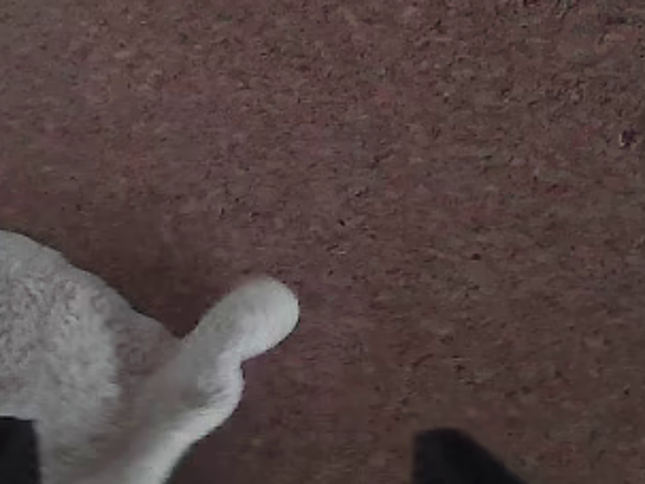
distance camera to the point at (x=433, y=22):
5.9 inches
the point at (x=245, y=75) depth estimate:
6.5 inches
Distance (the point at (x=245, y=75), the point at (x=230, y=47)):
0.2 inches
the point at (x=137, y=288) depth (from camera):
7.0 inches
